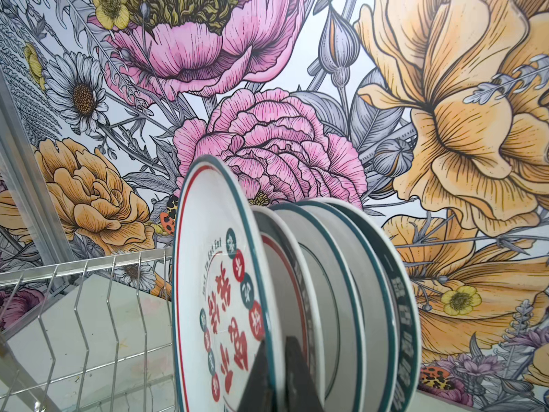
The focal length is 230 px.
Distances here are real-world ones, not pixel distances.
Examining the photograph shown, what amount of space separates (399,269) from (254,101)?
28.5cm

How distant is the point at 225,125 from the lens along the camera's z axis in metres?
0.362

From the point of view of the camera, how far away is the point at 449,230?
34.2cm

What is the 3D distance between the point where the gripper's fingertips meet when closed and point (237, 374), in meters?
0.058

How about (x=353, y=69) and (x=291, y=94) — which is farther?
(x=291, y=94)

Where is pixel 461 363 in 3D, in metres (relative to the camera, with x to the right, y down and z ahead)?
(0.376, 0.294, 0.440)

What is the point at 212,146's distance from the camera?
38.1 cm

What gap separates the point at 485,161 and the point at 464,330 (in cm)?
29.8

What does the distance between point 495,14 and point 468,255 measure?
288 mm

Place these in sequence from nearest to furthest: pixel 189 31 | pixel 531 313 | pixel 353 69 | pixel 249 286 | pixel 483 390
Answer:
pixel 249 286 < pixel 353 69 < pixel 189 31 < pixel 531 313 < pixel 483 390

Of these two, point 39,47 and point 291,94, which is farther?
point 39,47

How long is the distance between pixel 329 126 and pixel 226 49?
0.168 m

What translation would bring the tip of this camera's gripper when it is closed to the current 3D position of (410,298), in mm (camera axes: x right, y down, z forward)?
(82, -3, 44)

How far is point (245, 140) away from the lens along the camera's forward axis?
36.4 centimetres

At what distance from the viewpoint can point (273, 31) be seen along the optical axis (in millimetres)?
299

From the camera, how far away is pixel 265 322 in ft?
0.252

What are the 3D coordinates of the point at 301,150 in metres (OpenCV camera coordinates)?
(0.040, -0.076, 0.349)

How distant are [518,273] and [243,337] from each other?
44.8 centimetres

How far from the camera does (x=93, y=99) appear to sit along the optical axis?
397 mm

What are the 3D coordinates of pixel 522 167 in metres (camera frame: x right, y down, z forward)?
(0.314, -0.045, 0.289)

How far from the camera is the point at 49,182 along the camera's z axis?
50.7 centimetres

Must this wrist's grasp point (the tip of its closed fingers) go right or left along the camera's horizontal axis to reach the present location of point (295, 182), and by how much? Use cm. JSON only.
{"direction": "right", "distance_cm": 3.3}

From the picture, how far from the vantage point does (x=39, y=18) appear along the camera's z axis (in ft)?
1.187

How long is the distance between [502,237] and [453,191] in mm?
101

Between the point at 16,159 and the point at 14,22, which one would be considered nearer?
the point at 14,22

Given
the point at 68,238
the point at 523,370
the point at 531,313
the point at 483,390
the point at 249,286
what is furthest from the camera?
the point at 68,238

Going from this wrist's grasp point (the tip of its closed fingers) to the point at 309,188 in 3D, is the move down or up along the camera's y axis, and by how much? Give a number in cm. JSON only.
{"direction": "up", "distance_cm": 8.0}
